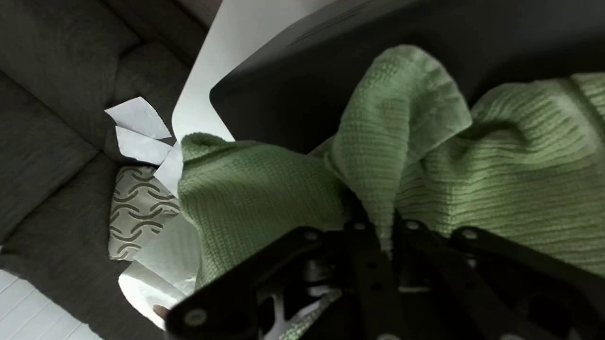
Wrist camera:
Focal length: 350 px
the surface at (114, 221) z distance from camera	129.6 cm
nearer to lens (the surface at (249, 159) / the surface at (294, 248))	The surface at (294, 248)
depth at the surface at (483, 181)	15.3 cm
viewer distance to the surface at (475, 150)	15.4 cm
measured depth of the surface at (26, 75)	127.0 cm
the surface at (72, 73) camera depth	119.5 cm
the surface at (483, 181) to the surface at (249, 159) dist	10.7 cm
